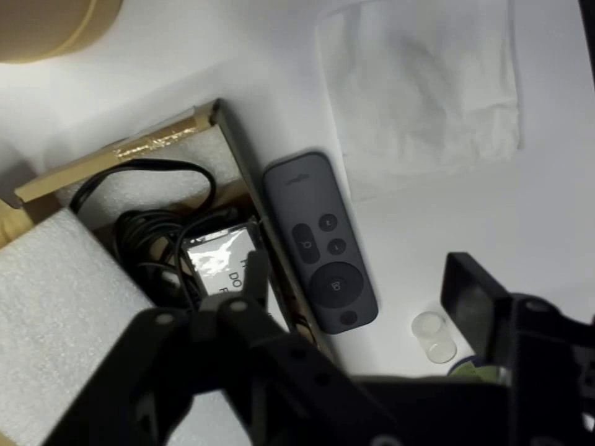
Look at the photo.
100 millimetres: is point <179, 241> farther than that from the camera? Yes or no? yes
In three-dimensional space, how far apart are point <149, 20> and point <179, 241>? 128 millimetres
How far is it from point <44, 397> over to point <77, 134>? 163 millimetres
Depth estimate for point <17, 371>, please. 256 millimetres
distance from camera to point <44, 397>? 266 millimetres
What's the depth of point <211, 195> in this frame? 281 millimetres
